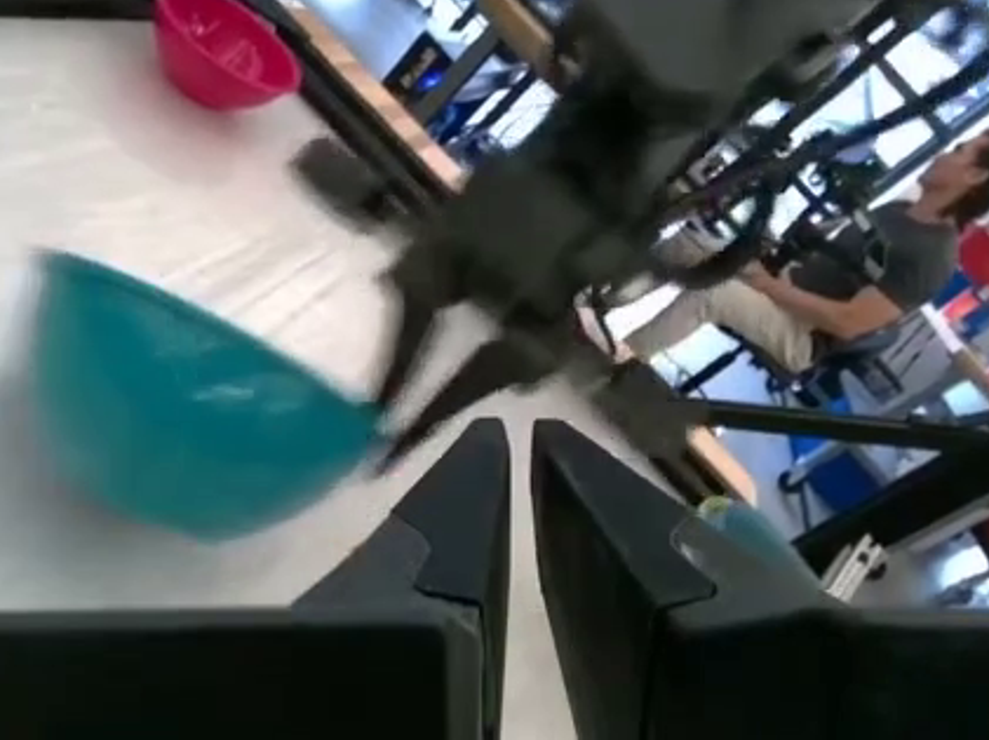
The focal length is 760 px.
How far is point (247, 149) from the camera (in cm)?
60.4
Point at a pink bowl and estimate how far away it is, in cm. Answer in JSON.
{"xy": [210, 74], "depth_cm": 54.9}
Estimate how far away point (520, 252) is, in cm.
27.2
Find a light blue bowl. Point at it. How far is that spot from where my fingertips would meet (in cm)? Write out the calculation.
Where the fingertips would meet: at (519, 459), depth ≈ 11.0 cm
Light blue bowl: at (203, 433), depth ≈ 24.3 cm
Ahead = object depth - fingertip depth = 24.3 - 11.0 = 13.3 cm
Right of the fingertips ≈ -8.9 cm
Down from the fingertips ≈ 1.5 cm
Distance = √(ahead² + right² + down²) = √(13.3² + (-8.9)² + 1.5²) = 16.1 cm
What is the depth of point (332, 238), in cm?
60.9
